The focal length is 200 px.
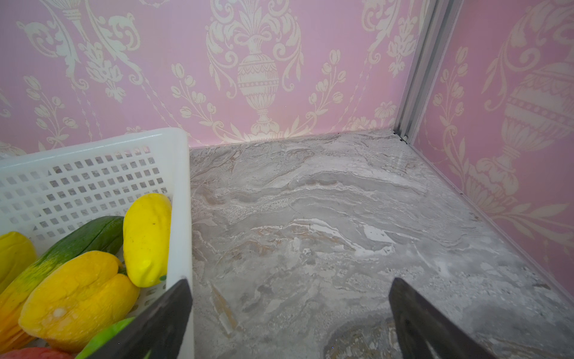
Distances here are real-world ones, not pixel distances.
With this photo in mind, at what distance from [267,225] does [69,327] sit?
0.601 feet

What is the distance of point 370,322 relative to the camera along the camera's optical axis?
0.597ft

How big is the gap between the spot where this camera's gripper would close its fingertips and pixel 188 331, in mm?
66

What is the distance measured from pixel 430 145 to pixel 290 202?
13.15 inches

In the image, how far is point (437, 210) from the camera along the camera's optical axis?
10.73 inches

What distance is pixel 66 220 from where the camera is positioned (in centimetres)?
24.3

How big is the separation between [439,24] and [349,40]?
15.3cm

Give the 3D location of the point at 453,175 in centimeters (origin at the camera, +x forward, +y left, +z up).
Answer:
(37.4, -30.7, -0.2)

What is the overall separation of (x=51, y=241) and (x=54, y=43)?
31.6 centimetres

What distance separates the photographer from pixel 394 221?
0.861 feet

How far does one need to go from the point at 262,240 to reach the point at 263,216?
38 mm

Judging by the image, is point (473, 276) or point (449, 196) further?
point (449, 196)

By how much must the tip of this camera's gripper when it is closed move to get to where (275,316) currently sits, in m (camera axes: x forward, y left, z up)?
(0.096, 0.011, -0.074)

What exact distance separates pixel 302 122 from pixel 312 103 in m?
0.046

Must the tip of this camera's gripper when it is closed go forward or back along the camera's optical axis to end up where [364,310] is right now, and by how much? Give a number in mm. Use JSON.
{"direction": "forward", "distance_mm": 95}

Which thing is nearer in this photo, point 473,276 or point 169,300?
point 169,300

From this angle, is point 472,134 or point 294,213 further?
point 472,134

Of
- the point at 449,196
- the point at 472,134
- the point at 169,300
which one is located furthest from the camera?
the point at 472,134

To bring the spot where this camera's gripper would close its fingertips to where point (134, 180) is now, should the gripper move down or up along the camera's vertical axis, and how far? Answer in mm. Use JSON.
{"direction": "up", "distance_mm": 43}

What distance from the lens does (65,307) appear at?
0.142m

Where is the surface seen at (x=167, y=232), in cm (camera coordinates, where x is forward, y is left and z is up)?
(19.2, 11.5, -5.1)

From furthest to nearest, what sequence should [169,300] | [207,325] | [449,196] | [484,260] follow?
[449,196]
[484,260]
[207,325]
[169,300]

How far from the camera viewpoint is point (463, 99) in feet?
1.121

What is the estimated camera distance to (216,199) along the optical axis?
313 millimetres

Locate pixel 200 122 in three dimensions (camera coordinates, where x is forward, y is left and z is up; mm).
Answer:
(436, 190, 106)

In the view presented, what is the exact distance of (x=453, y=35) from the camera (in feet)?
1.145

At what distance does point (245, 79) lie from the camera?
396mm
